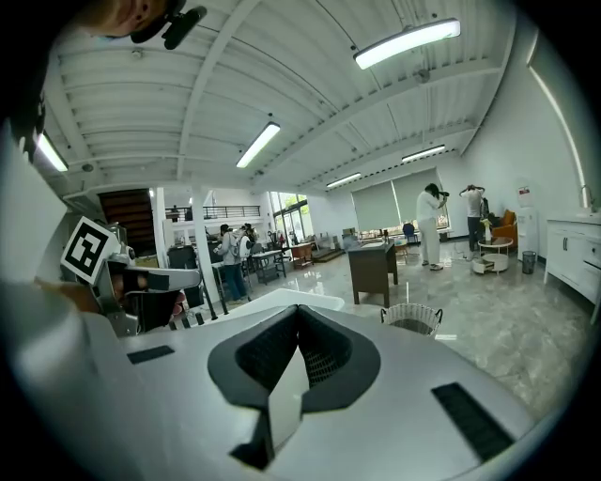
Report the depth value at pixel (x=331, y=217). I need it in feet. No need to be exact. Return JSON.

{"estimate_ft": 19}

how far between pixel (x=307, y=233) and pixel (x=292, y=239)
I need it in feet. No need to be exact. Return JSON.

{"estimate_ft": 2}

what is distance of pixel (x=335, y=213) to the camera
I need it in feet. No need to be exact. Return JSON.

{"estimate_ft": 18}

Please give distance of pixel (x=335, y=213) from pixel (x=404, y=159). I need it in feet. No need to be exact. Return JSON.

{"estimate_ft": 10}

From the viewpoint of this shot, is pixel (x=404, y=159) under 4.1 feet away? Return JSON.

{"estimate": false}

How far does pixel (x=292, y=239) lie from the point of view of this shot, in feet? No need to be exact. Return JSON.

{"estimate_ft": 18}

